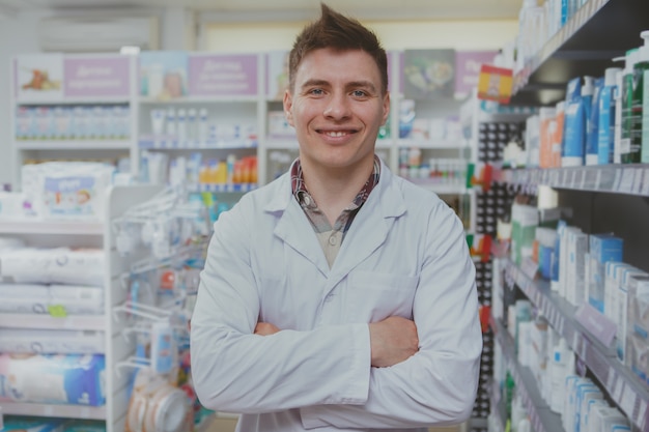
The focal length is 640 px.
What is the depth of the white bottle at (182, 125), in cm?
620.7
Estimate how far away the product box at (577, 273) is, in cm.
213.7
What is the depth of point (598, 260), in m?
1.887
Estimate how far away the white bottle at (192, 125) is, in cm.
630.5
